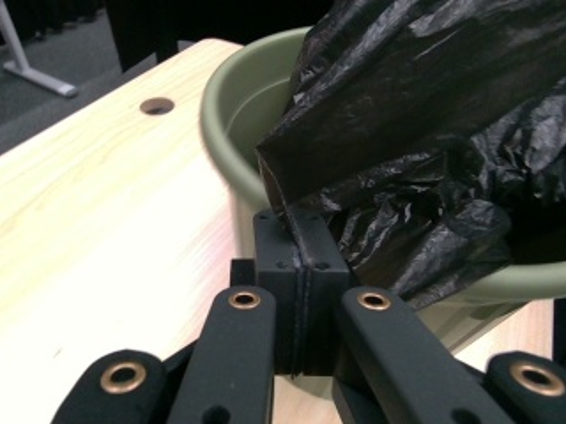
(1) Does the spot at pixel (4, 82) lie beyond 80 centimetres of the camera? (yes/no)
Solution: yes
(2) Compared with the spot at pixel (140, 195), is the spot at pixel (126, 359) farther from the camera? (yes/no)
Solution: no
(3) Any idea how far the spot at pixel (290, 237) is from the spot at pixel (275, 121)?
Solution: 20.1 centimetres
